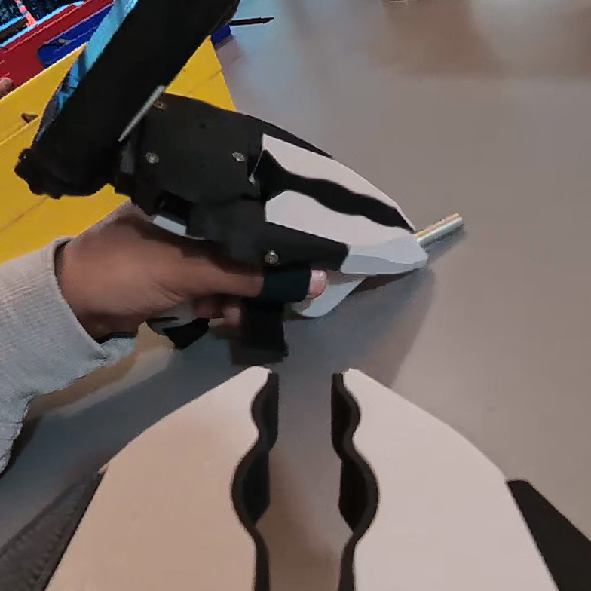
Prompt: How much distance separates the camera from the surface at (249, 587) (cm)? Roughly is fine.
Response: The camera is 7 centimetres from the surface at (249, 587).

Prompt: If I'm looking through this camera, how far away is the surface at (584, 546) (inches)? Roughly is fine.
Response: I'd estimate 3 inches.

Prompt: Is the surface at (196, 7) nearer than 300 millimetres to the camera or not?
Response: Yes

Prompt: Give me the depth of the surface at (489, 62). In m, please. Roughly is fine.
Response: 0.50 metres or so.

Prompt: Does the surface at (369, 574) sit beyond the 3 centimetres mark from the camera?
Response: Yes

